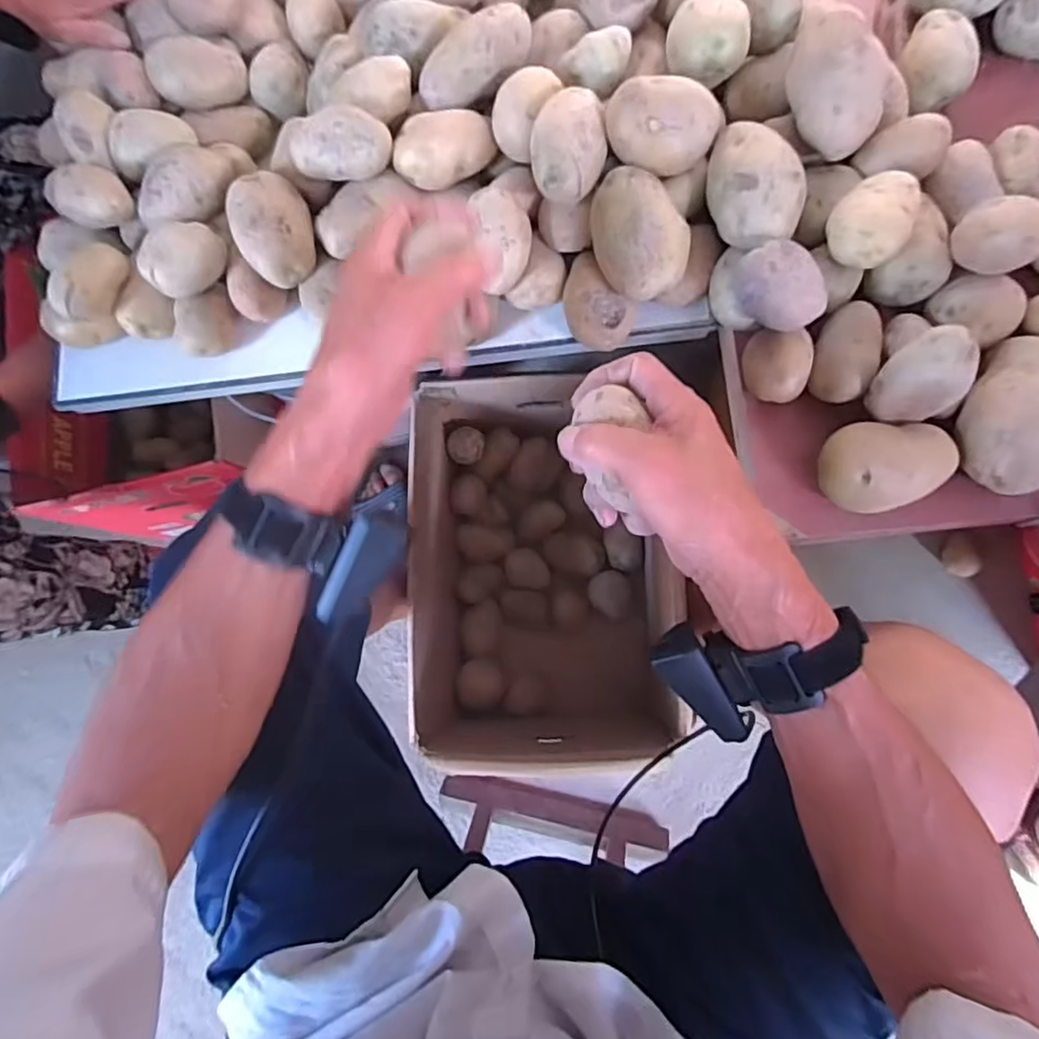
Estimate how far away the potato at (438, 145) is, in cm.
48.0
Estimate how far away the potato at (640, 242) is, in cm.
45.7
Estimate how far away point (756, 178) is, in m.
0.422
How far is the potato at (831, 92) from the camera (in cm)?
44.2
